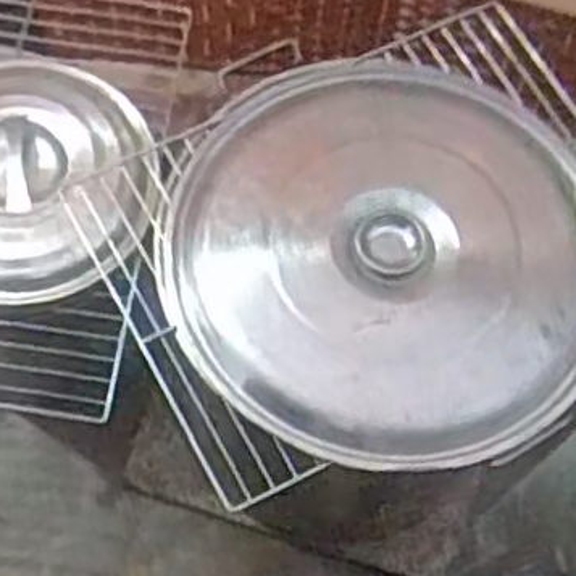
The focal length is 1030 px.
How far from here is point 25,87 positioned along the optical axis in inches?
47.97

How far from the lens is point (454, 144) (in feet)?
3.607

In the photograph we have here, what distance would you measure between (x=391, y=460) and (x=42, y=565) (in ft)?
2.068

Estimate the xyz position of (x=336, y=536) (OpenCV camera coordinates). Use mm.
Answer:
(66, 339, 1381)

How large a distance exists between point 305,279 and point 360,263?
6.1 centimetres

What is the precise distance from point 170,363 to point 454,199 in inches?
13.19

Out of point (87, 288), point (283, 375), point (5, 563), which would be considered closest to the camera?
point (283, 375)

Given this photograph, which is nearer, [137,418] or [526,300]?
[526,300]

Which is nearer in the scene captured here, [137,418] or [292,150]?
[292,150]

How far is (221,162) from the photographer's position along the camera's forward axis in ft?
3.656

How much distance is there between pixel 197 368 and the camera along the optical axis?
1024mm

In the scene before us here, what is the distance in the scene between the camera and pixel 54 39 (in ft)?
4.360

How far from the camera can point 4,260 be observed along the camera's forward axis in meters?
1.134

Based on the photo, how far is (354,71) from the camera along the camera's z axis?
115.6cm

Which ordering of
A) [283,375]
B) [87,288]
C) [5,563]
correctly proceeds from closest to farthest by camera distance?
[283,375] → [87,288] → [5,563]

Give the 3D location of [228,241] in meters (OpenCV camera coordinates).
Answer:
(-0.064, -0.048, 1.108)

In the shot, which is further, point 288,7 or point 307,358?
point 288,7

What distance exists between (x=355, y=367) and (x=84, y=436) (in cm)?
59.1

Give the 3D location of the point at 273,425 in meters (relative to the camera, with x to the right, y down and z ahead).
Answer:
(-0.014, 0.132, 0.978)

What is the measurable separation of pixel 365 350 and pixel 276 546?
482mm

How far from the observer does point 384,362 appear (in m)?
1.007

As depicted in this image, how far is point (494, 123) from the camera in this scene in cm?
110.3

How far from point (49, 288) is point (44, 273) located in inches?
0.66
